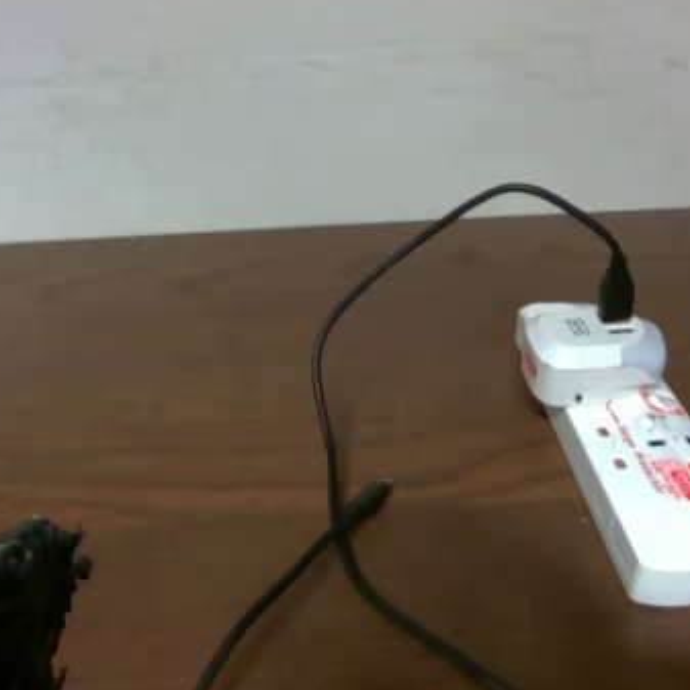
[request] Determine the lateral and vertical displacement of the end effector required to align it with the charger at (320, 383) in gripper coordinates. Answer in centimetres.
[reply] Go 4.3cm to the left and 12.3cm down.
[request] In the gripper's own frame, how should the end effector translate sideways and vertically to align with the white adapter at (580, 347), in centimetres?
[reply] It's 9.6cm to the right and 7.1cm down.
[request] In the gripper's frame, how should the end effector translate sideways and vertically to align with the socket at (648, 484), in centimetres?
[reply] It's 11.5cm to the right and 10.9cm down in the gripper's frame.
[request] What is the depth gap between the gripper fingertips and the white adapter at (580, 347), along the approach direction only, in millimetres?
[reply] 231mm.
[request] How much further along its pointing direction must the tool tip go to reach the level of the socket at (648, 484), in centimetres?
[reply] Approximately 16.9cm.
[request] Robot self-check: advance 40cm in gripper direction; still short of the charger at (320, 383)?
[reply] Nope
